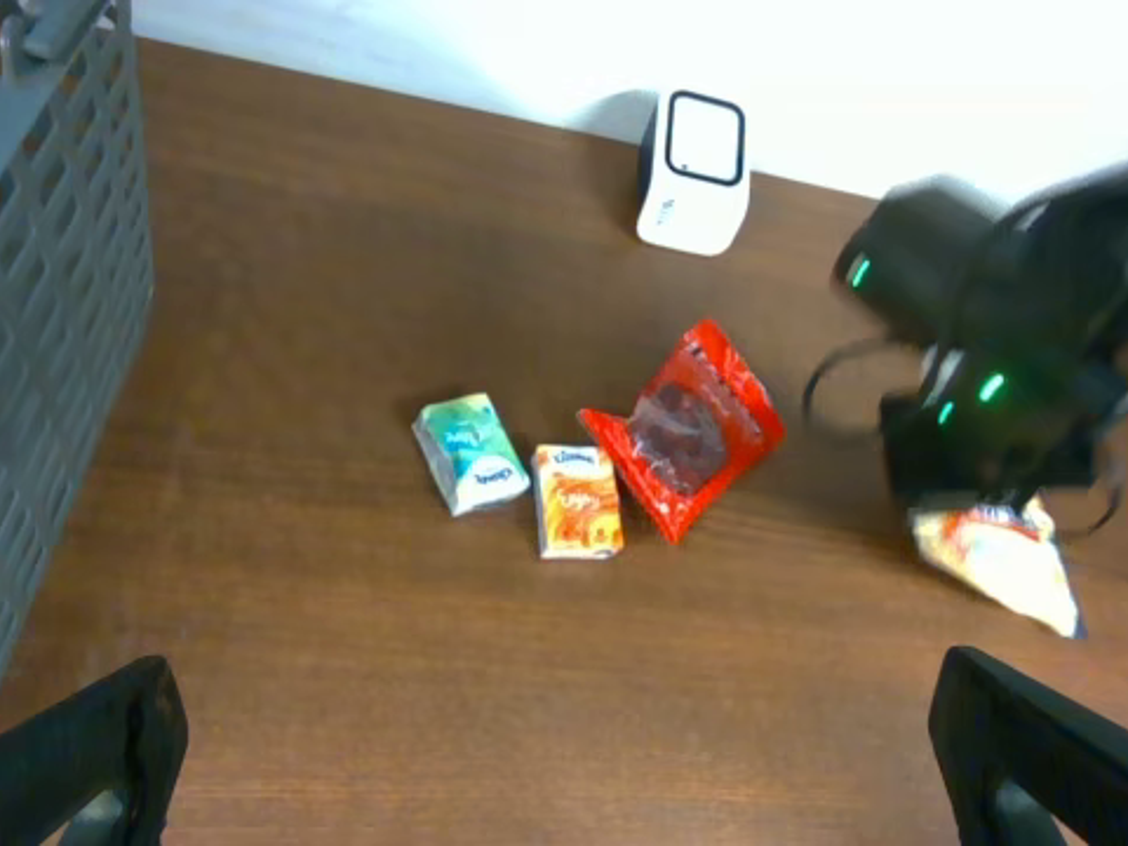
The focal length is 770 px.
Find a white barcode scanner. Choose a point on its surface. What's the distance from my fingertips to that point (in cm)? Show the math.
Where the fingertips would meet: at (557, 694), depth ≈ 9.5 cm
White barcode scanner: at (694, 168), depth ≈ 65.3 cm
Forward = object depth - fingertip depth = 65.3 - 9.5 = 55.8 cm
Right of the fingertips ≈ 11.2 cm
Down from the fingertips ≈ -25.3 cm
Total distance = sqrt(forward^2 + right^2 + down^2) = sqrt(55.8^2 + 11.2^2 + (-25.3)^2) = 62.3 cm
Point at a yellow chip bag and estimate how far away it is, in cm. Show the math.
Pixel: (574, 468)
Opposite edges: (574, 447), (581, 557)
Size in pixels = sqrt((581 - 574)^2 + (557 - 447)^2) = 110 px
Physical size ≈ 7.4 cm
Distance from the camera = focal length * physical size / size in pixels = 770 * 7.4 / 110 = 51.8 cm
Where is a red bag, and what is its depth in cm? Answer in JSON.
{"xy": [699, 433], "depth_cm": 55.4}
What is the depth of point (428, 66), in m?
0.69
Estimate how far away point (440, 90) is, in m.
0.71
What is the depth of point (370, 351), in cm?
55.1
